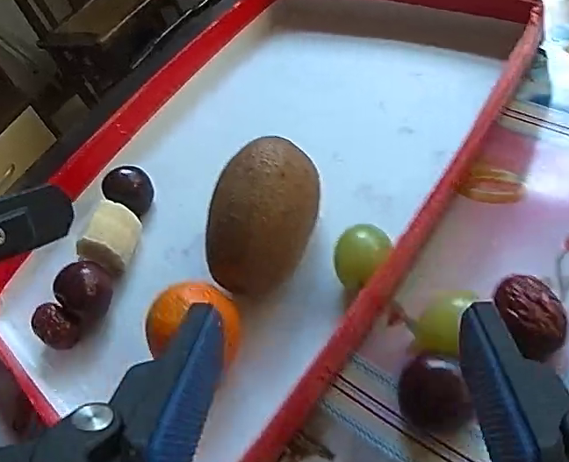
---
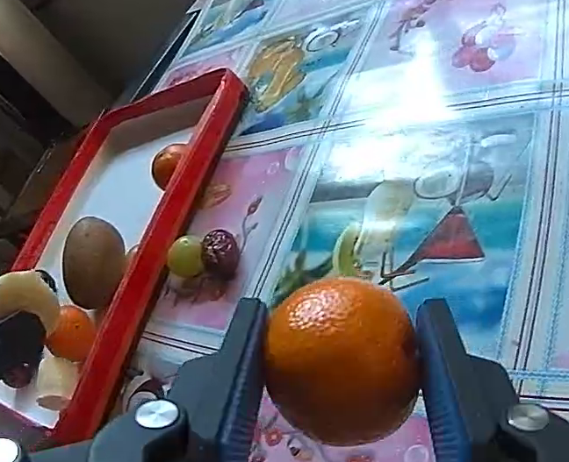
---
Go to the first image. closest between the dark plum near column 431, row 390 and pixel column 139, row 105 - The dark plum near column 431, row 390
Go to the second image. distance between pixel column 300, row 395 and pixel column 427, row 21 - 29.0 cm
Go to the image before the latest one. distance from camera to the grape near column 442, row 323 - 16.5 cm
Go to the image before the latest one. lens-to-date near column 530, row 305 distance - 15.6 cm
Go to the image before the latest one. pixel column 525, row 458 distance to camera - 7.3 cm
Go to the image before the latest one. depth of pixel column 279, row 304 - 21.1 cm
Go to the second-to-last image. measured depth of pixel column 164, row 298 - 18.6 cm
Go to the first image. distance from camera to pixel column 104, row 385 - 21.8 cm
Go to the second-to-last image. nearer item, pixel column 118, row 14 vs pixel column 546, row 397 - Pixel column 546, row 397
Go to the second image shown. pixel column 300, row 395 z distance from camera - 10.6 cm
